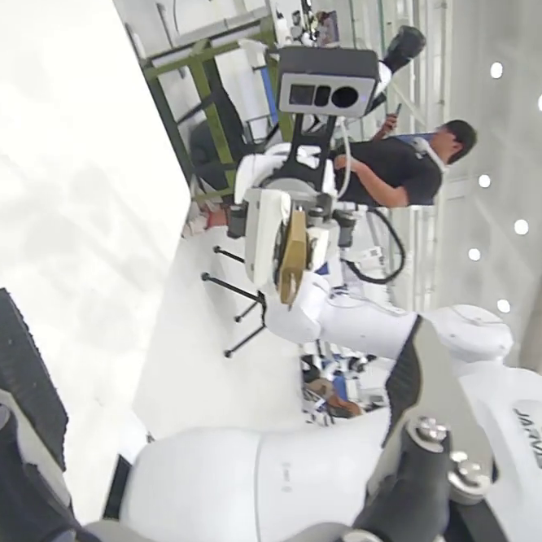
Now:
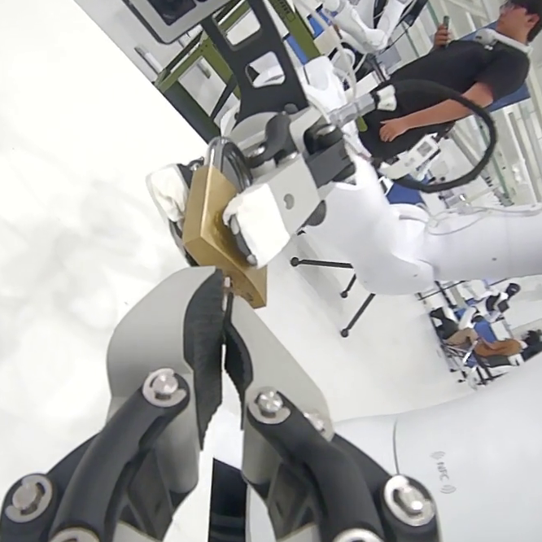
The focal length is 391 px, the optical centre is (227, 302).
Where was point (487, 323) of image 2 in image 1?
[344, 379]
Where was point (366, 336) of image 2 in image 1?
[245, 361]
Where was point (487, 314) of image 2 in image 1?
[346, 371]
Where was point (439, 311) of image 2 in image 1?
[310, 357]
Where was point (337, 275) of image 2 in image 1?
[237, 300]
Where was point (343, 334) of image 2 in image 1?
[227, 354]
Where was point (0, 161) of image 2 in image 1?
[35, 148]
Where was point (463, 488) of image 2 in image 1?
[297, 490]
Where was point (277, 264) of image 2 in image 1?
[190, 273]
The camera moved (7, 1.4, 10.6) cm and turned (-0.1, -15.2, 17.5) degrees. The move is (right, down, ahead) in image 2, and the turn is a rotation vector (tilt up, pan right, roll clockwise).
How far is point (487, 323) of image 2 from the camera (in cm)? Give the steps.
Same point in image 1: (344, 379)
Lens distortion: too large to triangulate
Depth ≈ 438.2 cm
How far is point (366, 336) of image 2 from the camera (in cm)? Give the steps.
Same point in image 1: (245, 361)
Lens distortion: small
Corrected for the turn = (245, 361) rotated by (0.1, 15.2, -17.5) degrees = (369, 339)
Disparity in x = 369 − 366 = 3 px, too small to triangulate
Depth ≈ 324.1 cm
